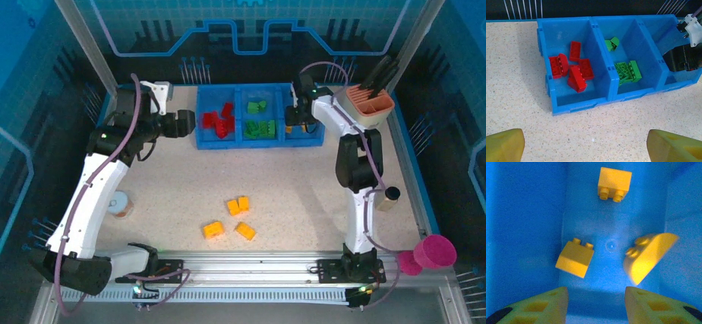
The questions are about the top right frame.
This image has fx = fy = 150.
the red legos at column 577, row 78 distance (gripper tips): 303 millimeters
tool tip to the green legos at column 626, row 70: 429 millimeters
